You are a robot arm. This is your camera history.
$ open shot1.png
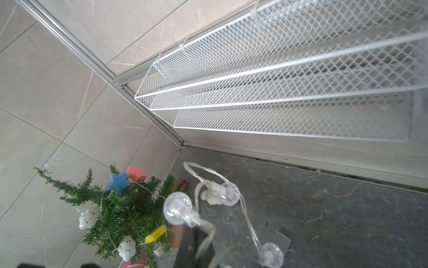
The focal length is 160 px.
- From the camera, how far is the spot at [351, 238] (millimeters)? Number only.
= 376
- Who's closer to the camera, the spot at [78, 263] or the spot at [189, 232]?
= spot at [189, 232]
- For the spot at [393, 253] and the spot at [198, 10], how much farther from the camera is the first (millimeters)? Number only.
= 60
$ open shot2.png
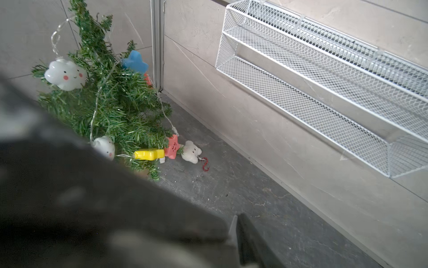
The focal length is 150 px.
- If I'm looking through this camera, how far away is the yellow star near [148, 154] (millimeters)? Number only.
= 290
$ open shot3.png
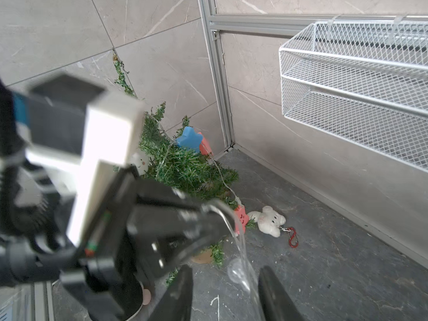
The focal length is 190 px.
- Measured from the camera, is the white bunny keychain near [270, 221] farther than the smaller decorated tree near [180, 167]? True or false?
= True
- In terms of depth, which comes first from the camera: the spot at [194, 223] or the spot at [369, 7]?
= spot at [194, 223]
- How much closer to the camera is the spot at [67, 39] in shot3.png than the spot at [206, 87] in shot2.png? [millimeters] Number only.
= 162
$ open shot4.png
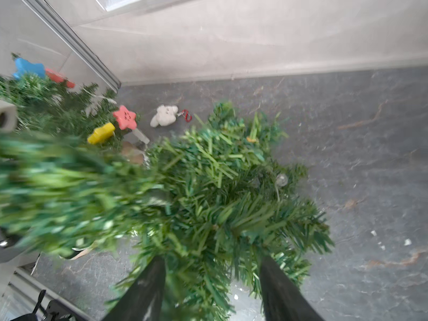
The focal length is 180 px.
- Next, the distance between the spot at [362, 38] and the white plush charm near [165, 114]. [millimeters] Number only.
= 545
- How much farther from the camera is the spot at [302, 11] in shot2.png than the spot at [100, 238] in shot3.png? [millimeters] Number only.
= 200
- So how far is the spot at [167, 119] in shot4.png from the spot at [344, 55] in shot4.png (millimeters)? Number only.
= 515
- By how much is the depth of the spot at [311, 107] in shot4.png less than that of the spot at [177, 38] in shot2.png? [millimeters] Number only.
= 108
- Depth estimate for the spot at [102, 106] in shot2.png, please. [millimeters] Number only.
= 239
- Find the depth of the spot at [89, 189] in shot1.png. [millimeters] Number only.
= 377
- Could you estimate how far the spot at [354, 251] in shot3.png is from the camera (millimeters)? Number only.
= 444
